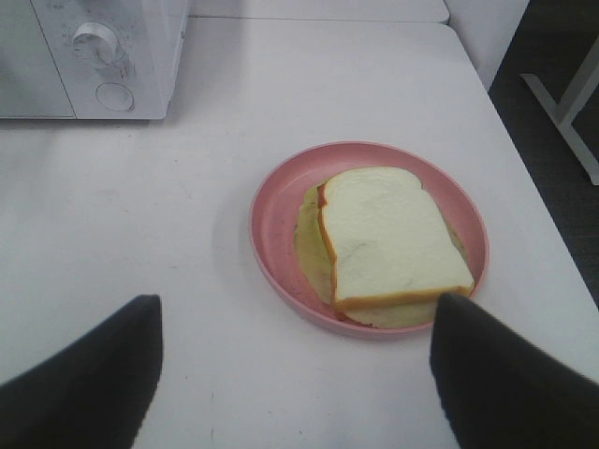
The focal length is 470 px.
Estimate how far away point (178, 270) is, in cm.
40.7
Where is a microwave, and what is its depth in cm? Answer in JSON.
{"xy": [80, 58], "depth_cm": 44.5}
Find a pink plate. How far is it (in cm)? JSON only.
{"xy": [279, 196], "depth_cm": 45.1}
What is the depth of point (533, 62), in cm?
193.2
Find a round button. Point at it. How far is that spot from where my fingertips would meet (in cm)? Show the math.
Where the fingertips would meet: at (300, 327), depth ≈ 12.0 cm
Round button: at (115, 97), depth ≈ 48.1 cm
Forward = object depth − fingertip depth = 48.1 − 12.0 = 36.1 cm
Right of the fingertips ≈ -18.9 cm
Down from the fingertips ≈ -14.2 cm
Distance = √(forward² + right² + down²) = √(36.1² + (-18.9)² + (-14.2)²) = 43.2 cm
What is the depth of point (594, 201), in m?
1.45
